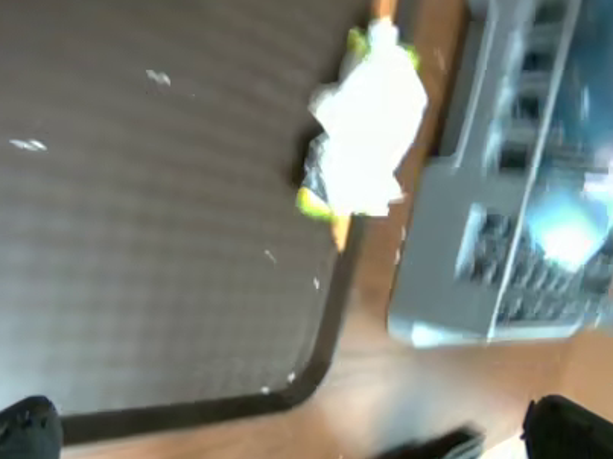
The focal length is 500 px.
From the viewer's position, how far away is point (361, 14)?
1.263 ft

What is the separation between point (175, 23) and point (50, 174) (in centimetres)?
11.0

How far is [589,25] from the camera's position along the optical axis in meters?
0.458

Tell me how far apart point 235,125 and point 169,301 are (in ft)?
0.396

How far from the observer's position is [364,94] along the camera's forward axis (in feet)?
1.164

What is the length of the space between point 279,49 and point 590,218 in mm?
344

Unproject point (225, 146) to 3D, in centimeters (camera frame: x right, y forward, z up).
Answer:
(-5.2, 32.0, 5.3)

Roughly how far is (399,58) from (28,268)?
0.287 metres

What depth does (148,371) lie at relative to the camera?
1.006 feet

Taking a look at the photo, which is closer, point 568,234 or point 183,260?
point 183,260

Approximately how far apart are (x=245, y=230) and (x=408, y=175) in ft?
0.615

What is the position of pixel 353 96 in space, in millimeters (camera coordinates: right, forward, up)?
(33, 352, 93)

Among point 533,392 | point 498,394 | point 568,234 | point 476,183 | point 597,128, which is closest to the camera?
point 476,183

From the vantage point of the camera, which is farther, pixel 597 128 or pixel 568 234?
pixel 597 128

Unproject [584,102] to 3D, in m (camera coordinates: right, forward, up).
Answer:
(0.275, 0.496, 0.126)

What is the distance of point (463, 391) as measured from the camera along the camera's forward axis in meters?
0.620

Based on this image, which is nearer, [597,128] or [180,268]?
[180,268]

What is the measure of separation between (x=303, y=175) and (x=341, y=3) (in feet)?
0.423

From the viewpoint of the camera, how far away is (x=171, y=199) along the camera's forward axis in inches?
11.78

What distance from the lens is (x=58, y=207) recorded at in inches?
10.02

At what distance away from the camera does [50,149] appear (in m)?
0.248

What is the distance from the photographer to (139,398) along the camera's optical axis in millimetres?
305

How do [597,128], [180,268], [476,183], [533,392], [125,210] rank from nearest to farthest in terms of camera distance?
[125,210], [180,268], [476,183], [597,128], [533,392]
